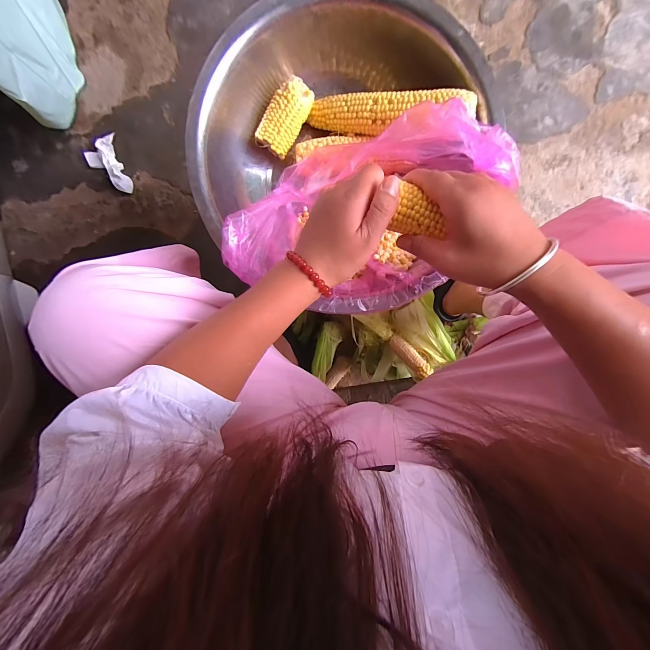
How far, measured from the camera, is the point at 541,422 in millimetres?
293

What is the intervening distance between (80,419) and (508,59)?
0.97 metres

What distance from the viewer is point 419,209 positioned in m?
0.26

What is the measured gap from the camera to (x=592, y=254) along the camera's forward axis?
339 millimetres

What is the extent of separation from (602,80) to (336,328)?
2.646ft

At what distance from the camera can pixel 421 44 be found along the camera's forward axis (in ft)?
1.04

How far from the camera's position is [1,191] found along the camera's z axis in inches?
25.36

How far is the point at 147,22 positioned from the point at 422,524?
100.2 centimetres

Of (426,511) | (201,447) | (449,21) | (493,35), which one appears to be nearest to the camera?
(426,511)

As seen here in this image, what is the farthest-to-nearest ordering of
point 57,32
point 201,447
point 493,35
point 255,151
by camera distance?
point 493,35, point 57,32, point 255,151, point 201,447

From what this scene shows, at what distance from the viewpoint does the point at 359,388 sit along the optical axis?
0.73 metres

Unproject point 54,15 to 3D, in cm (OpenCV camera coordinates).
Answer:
(-48.2, -55.1, 51.7)

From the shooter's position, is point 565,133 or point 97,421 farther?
point 565,133

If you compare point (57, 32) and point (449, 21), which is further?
point (57, 32)

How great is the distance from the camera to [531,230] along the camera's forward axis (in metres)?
0.22

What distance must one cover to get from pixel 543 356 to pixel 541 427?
0.07m

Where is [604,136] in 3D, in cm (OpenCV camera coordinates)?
(63.3, -42.7, 65.7)

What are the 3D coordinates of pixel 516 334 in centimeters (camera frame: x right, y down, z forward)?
(22.5, 1.2, 34.0)

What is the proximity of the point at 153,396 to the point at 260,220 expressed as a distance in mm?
207

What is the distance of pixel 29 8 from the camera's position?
473mm

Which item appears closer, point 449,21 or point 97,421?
point 97,421

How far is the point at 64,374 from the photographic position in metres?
0.25

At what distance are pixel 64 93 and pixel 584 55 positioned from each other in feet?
3.47
